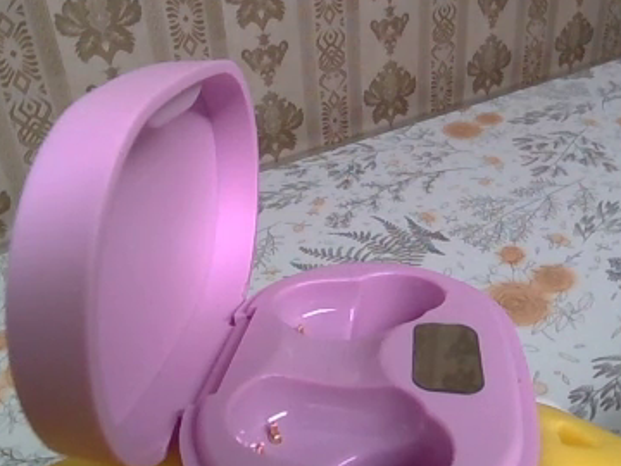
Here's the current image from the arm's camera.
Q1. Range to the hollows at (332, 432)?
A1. 0.076 m

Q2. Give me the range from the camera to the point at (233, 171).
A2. 0.105 m

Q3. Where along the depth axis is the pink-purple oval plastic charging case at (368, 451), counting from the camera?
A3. 0.074 m

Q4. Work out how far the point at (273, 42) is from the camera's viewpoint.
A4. 0.629 m

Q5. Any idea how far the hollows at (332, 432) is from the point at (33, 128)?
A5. 0.553 m

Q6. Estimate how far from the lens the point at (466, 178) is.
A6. 0.613 m

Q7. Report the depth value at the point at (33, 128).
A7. 0.566 m

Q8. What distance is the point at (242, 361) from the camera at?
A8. 0.084 m

